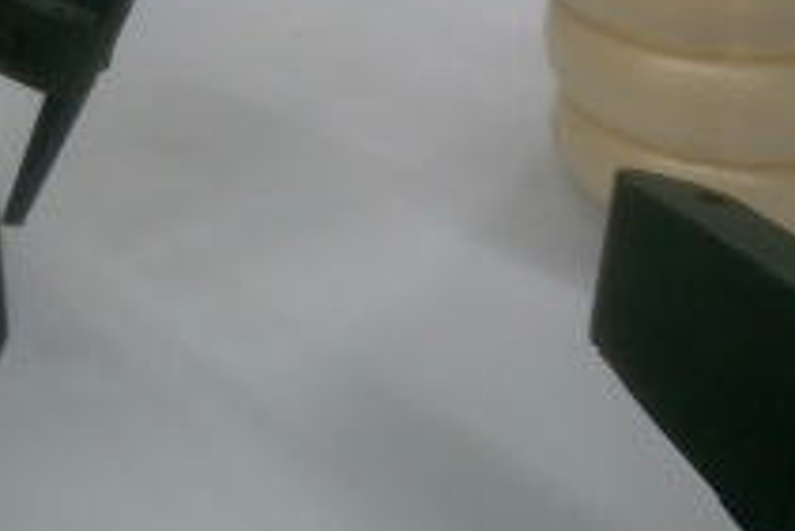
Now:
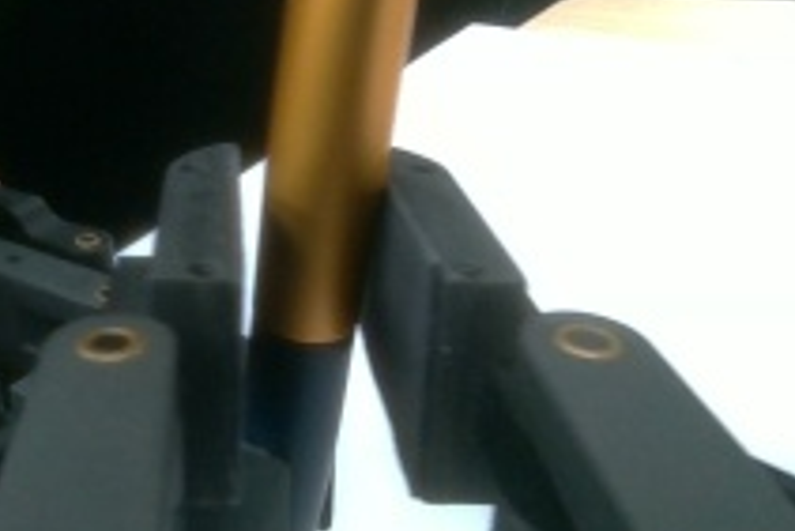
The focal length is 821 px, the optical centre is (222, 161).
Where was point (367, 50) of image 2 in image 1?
moved
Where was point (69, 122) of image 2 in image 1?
out of view
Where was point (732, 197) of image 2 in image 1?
out of view
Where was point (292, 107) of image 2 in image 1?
moved
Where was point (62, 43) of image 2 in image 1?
out of view
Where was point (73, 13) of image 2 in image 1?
out of view
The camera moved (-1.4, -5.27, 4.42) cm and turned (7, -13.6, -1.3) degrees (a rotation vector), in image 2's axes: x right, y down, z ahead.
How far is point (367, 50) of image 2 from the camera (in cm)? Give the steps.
Match in image 1: it moved, so can't triangulate
Depth ~ 8.6 cm
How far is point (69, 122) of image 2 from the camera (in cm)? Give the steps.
Match in image 1: out of view, so can't triangulate
Depth ~ 113.4 cm
